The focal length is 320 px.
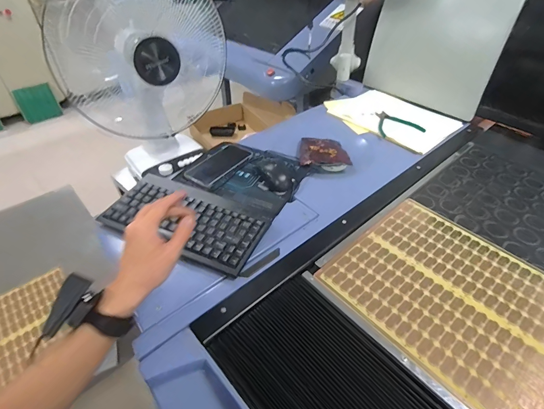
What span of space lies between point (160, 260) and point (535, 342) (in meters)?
0.522

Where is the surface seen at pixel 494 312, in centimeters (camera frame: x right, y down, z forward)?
(33.0, 16.0, 46.3)

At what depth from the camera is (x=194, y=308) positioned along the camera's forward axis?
472mm

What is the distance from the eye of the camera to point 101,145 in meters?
2.255

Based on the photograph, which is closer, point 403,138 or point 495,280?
point 495,280

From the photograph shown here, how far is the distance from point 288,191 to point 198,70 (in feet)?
1.965

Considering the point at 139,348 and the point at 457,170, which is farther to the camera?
the point at 457,170

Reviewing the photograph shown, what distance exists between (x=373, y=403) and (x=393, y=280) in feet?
0.606

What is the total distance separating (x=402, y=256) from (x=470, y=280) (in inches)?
4.22

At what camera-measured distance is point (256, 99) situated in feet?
4.882

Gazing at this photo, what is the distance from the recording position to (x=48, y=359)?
0.382 meters

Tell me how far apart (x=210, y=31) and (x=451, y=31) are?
2.289 feet

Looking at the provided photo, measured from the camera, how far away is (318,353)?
44.4cm

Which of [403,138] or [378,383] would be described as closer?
[378,383]

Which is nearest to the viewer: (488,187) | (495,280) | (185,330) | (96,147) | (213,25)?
(185,330)

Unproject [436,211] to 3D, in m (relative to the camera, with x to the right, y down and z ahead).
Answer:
(0.330, 0.015, 0.628)

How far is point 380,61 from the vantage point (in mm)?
1011

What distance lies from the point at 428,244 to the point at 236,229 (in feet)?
1.129

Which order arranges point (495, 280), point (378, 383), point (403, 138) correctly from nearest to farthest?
point (378, 383), point (495, 280), point (403, 138)

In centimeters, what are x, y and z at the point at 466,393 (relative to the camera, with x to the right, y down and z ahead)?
(23.9, 23.2, 38.4)

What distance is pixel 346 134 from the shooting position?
857mm

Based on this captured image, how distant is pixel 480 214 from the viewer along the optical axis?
2.037 ft

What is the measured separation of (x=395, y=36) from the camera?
3.170 ft
